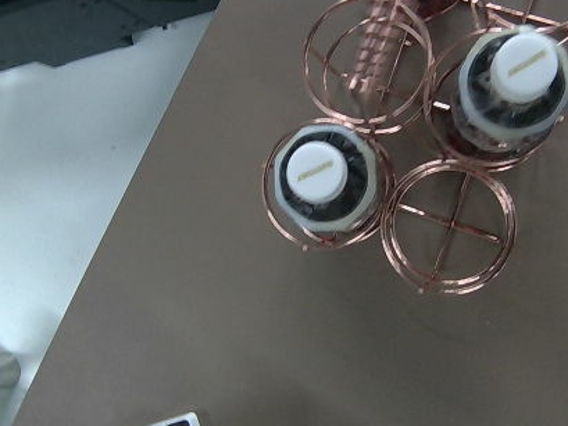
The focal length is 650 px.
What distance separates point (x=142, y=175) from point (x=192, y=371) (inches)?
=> roughly 7.1 in
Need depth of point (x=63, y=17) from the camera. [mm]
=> About 603 mm from the camera.
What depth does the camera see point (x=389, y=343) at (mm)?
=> Looks like 535 mm.
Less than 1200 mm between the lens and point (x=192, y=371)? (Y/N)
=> Y
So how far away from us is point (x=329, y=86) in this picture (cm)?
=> 54.7 cm from the camera.
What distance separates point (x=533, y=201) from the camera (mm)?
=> Estimated at 502 mm.
